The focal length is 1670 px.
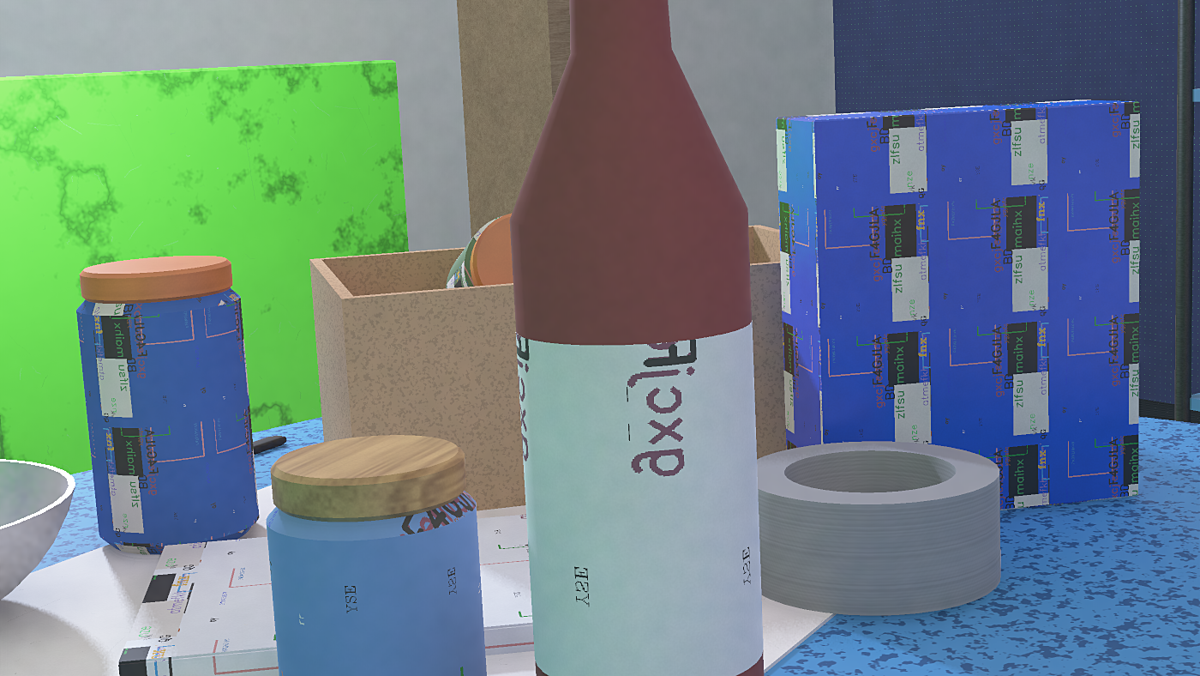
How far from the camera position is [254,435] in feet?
3.663

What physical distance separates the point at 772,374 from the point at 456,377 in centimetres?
17.7

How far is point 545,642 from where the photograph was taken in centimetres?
53.7

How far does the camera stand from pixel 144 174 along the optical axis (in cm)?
215.1

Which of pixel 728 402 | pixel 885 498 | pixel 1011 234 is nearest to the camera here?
pixel 728 402

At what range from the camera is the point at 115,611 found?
29.69 inches

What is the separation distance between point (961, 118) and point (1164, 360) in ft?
13.549

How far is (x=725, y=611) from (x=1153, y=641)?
0.226 meters

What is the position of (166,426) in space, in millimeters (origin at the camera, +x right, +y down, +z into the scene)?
(-214, 44, 825)

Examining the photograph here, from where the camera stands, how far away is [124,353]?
81.8cm

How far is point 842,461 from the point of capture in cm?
78.3

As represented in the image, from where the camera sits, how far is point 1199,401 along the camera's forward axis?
1736 millimetres

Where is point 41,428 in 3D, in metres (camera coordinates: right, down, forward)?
(-0.695, 0.113, 2.076)

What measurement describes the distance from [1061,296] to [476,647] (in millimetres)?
391

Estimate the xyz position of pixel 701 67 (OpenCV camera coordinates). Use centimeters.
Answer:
(32.1, -85.4, 526.5)

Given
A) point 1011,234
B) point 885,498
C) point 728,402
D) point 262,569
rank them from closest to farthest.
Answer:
point 728,402, point 885,498, point 262,569, point 1011,234

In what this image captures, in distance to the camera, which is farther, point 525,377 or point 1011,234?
point 1011,234

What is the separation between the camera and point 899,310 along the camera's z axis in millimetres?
817

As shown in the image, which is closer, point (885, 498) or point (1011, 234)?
point (885, 498)

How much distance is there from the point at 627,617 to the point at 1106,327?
0.417m

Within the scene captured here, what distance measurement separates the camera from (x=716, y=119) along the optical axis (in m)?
5.322

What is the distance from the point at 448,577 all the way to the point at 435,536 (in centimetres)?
1.6
